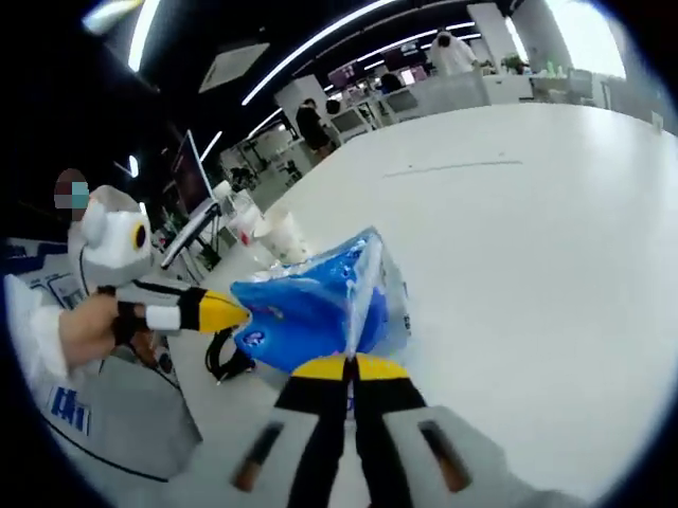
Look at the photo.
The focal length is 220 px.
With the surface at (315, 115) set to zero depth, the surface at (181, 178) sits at -7.5 feet.
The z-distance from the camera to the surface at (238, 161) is 16.0 feet.
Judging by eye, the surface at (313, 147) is 10.7 feet from the camera.
